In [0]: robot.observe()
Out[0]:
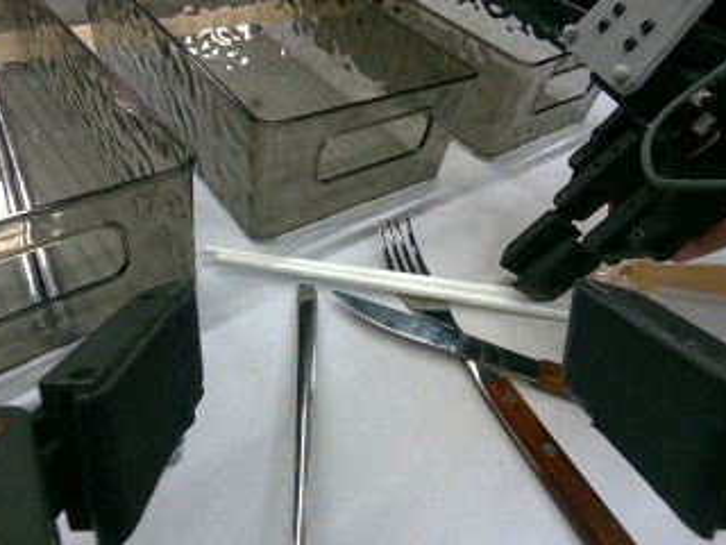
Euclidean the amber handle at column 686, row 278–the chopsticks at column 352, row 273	20.9 centimeters
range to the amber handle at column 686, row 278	30.9 centimeters
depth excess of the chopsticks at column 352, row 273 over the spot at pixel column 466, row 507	7.0 centimeters
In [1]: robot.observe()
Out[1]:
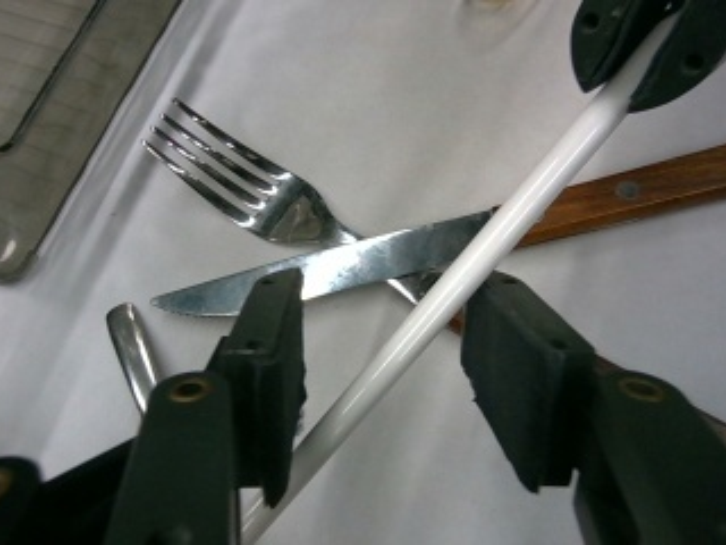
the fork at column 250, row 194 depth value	16.3 centimeters
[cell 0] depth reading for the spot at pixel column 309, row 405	20.7 centimeters
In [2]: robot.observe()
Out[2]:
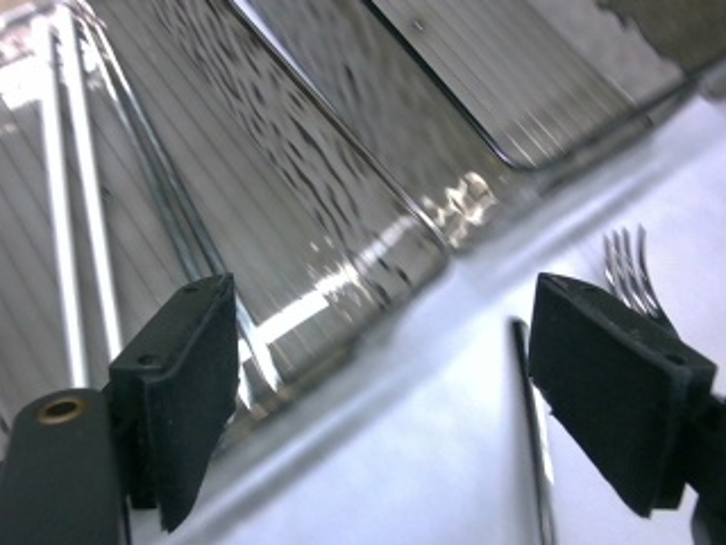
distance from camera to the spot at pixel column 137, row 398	6.4 centimeters
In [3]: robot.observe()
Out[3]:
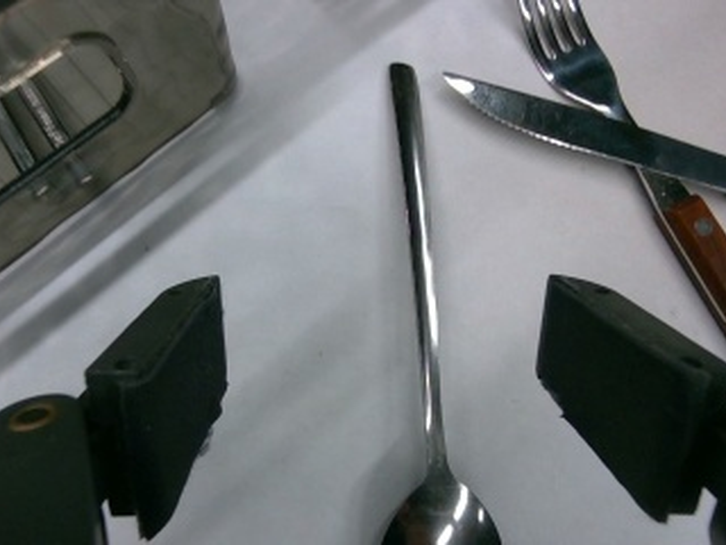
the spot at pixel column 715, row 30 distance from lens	18.7 centimeters
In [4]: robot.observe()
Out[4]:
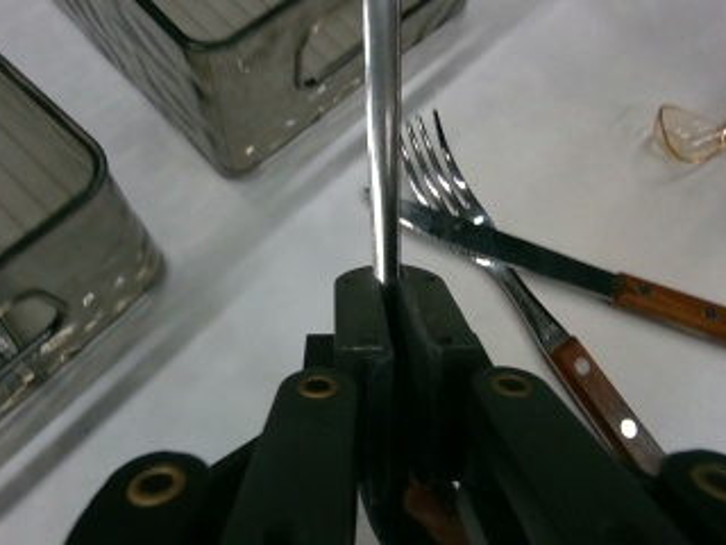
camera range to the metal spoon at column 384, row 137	9.1 centimeters
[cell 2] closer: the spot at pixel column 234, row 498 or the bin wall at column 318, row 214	the spot at pixel column 234, row 498
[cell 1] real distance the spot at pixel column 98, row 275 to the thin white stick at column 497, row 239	13.6 centimeters
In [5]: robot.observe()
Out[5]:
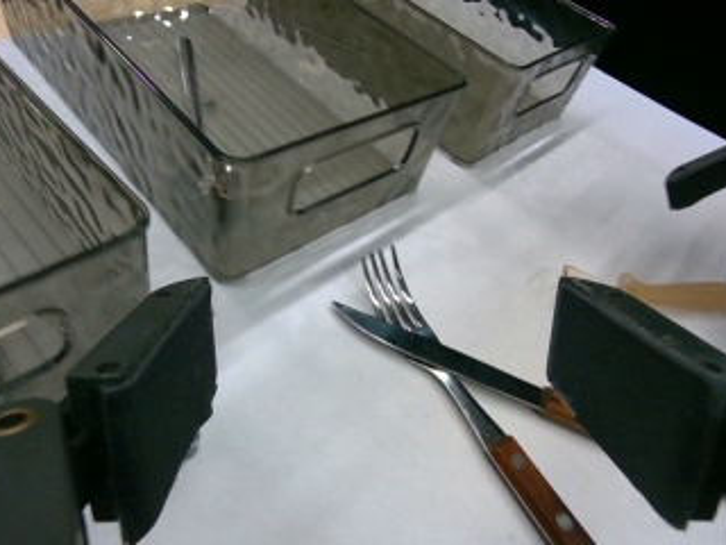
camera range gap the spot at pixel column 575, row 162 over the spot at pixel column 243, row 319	16.3 centimeters
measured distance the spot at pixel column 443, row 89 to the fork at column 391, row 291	10.6 centimeters
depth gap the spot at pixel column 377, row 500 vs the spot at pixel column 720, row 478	12.1 centimeters
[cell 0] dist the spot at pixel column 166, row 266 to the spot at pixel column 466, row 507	16.3 centimeters
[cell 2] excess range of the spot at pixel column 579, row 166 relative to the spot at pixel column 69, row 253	4.1 centimeters
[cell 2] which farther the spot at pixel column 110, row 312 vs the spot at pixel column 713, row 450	the spot at pixel column 110, row 312
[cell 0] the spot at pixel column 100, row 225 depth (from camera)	17.9 centimeters
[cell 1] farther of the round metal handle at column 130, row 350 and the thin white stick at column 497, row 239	the round metal handle
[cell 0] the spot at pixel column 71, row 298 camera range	19.2 centimeters
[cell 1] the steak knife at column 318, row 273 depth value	15.0 centimeters
